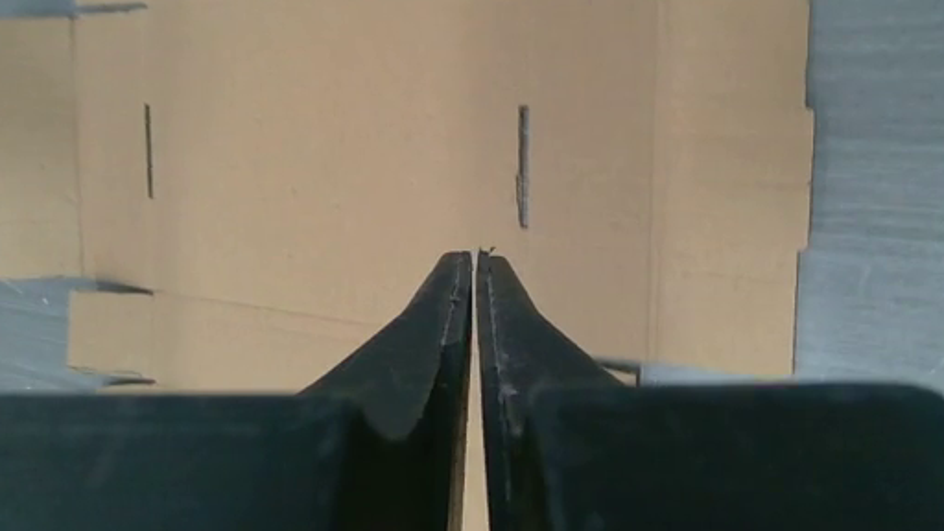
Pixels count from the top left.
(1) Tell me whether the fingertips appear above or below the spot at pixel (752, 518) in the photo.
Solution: Above.
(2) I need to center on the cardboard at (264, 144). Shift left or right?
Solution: Left.
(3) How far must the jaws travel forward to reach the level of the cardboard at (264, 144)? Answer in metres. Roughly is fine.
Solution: 0.20 metres.
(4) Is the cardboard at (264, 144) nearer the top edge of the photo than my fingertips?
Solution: Yes.
